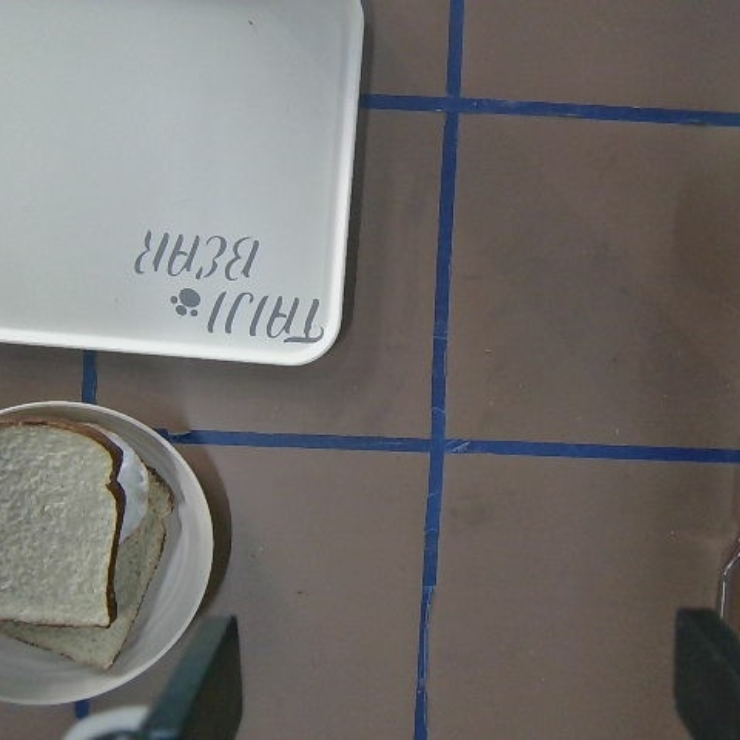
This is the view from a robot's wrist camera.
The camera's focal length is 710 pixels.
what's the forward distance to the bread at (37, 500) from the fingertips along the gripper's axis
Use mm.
298
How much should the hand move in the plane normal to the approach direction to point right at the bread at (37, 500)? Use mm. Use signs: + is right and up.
-247, -54
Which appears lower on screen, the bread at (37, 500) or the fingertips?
the fingertips
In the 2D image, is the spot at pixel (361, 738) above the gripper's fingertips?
no
